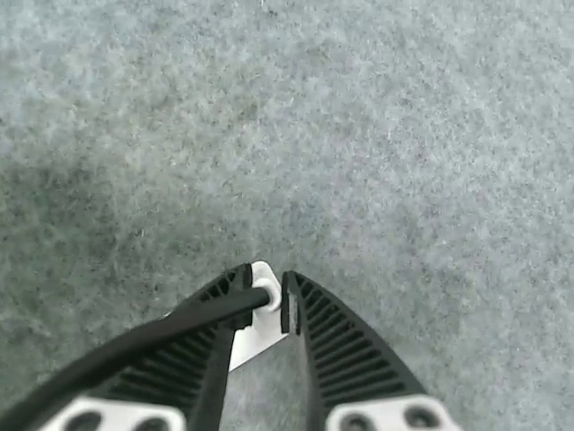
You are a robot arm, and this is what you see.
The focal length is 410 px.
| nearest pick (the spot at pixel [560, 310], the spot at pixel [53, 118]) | spot at pixel [53, 118] |
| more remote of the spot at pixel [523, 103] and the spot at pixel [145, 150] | spot at pixel [523, 103] |
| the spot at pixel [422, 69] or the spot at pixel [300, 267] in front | spot at pixel [300, 267] |
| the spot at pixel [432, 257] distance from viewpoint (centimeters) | 20.4 |
